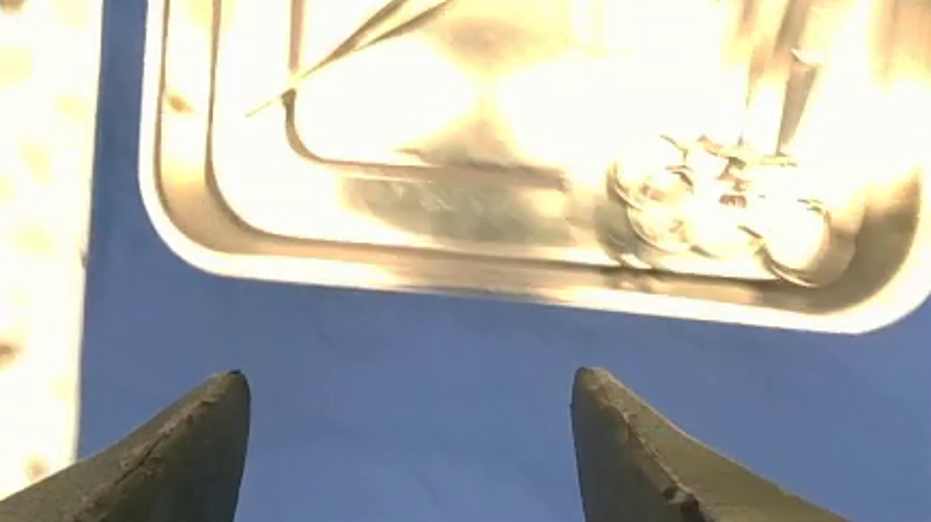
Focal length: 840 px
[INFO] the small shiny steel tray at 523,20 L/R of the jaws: Right
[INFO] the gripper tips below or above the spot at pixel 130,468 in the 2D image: Above
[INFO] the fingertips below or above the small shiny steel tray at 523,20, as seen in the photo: Below
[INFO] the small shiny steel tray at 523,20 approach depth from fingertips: 16.6 centimeters
